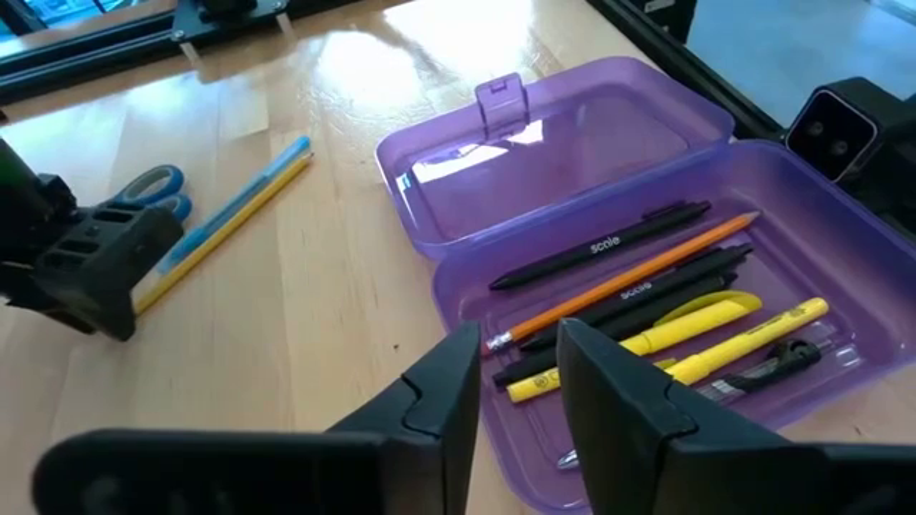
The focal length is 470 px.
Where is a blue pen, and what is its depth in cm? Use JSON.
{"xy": [195, 236], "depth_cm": 33.7}
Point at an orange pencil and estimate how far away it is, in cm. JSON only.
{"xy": [739, 222], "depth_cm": 27.7}
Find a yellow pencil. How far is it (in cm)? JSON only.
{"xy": [301, 163], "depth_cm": 37.3}
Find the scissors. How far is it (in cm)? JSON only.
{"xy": [153, 190], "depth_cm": 37.3}
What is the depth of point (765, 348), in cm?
23.9
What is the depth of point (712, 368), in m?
0.23
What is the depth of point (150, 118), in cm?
45.1
